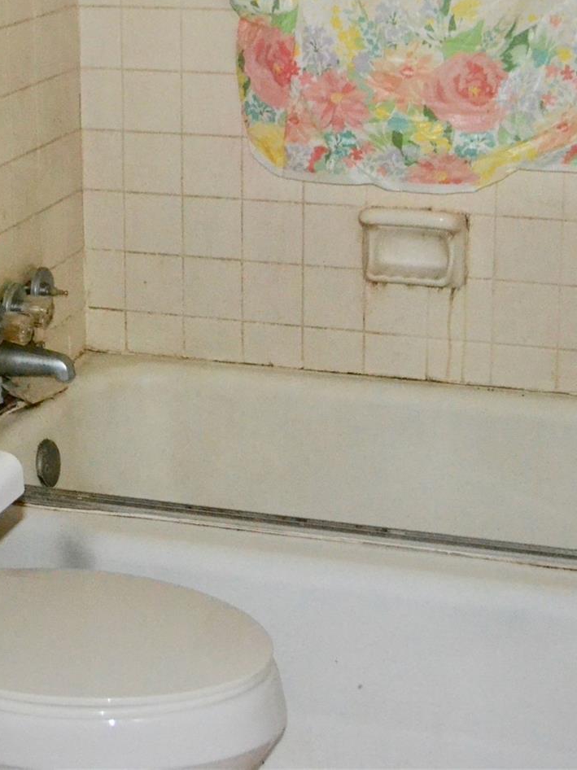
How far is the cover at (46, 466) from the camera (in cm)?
298.1
